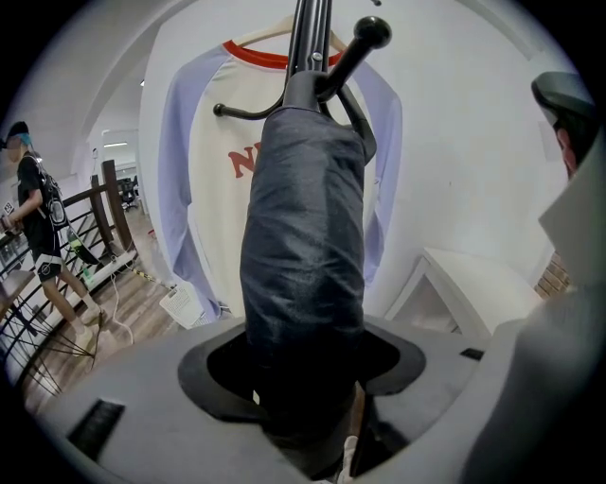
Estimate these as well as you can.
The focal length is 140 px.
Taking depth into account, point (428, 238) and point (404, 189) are 22.0cm apart.
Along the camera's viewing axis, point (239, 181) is 22.2cm out.
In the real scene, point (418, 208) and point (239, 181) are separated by 55.1cm, point to point.
